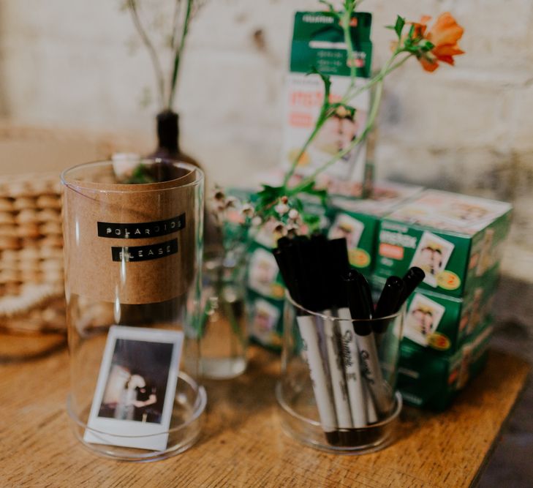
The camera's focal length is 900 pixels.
The longest visible dimension of the polaroid photo at (136,388) is 0.086 m.
The object referred to as the black marker pen at (309,336) is roughly 0.141 m long.
The span of the instant film box at (309,99) along its longest direction is 0.138 m.
The instant film box at (309,99) is approximately 0.065 m in width.
